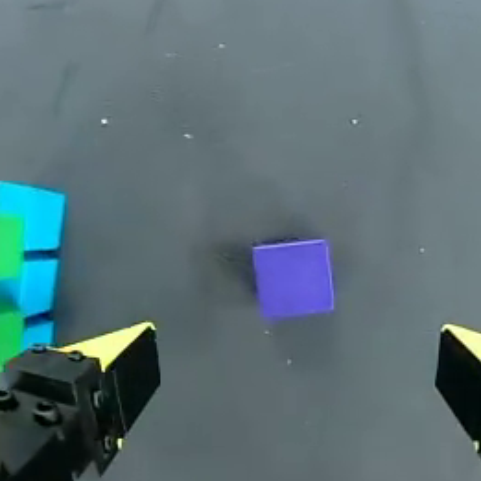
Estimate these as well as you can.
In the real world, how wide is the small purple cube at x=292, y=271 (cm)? about 2.9 centimeters
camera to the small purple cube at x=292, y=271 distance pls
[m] about 0.151 meters
